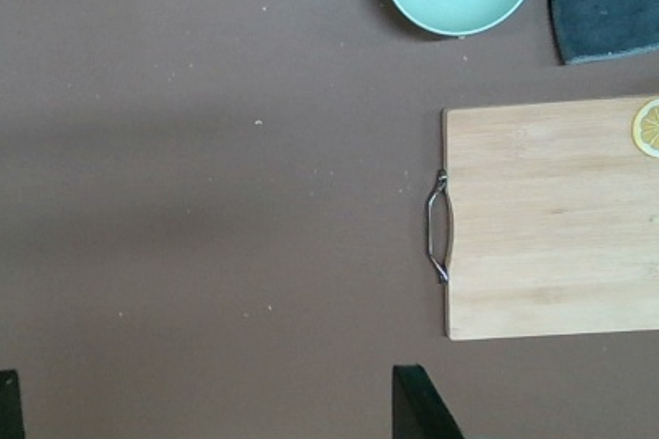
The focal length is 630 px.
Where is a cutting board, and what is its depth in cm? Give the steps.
Position in the image: (574, 226)
Edge pixels: (603, 100), (610, 330)
Span in pixels = sqrt((610 - 603)**2 + (330 - 100)**2) = 230 px
Physical span ~ 23.4 cm
Distance = focal length * physical span / span in pixels = 630 * 23.4 / 230 = 64.1 cm
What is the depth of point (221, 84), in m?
0.611
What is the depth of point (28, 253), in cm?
65.1
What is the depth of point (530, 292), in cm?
62.7
